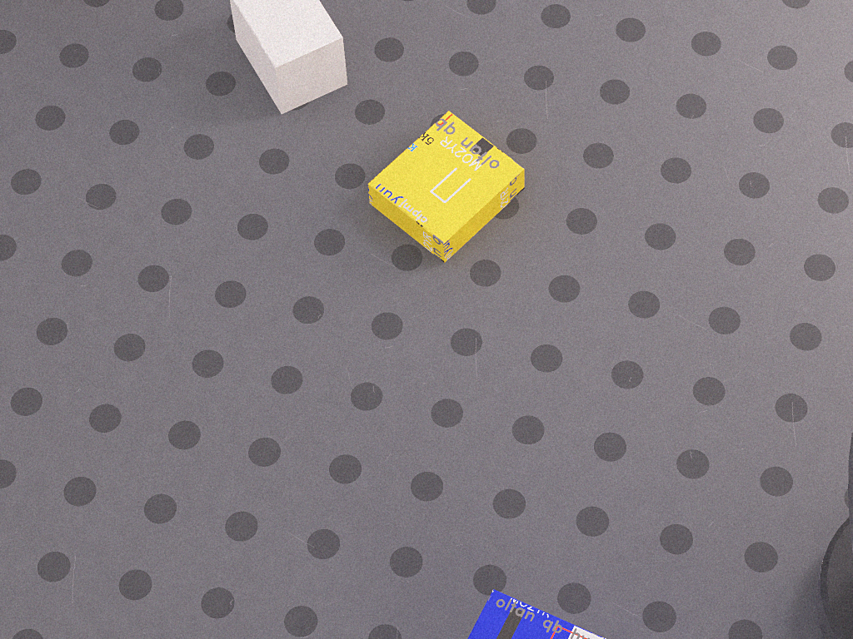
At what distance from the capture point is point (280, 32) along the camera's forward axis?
6.043 ft

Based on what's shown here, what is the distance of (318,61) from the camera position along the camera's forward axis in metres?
1.848

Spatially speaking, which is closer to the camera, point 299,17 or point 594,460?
point 594,460

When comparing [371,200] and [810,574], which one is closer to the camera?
[810,574]

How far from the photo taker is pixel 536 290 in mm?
1802

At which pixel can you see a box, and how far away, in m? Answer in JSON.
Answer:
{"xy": [291, 48], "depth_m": 1.835}

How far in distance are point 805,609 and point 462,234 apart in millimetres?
358

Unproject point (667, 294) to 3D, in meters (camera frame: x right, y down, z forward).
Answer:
(0.169, -0.017, 1.797)

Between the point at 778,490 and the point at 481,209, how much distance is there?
11.34 inches

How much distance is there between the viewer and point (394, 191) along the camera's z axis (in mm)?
1812

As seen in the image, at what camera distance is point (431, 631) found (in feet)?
5.509

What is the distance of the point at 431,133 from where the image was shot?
1.835m

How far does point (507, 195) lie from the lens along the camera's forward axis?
1827mm

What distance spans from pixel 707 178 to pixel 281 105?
31.4 centimetres

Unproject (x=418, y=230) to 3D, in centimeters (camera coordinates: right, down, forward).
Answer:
(-0.6, -6.3, 180.7)

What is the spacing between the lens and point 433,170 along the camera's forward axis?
182.0 cm

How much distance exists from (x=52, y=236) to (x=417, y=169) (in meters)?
0.266
